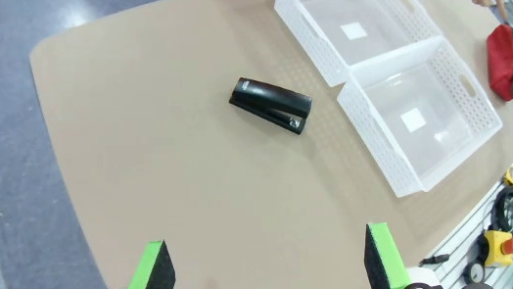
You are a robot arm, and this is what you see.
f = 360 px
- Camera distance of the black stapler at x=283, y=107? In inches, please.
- 20 in
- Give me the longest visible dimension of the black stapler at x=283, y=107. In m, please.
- 0.11 m
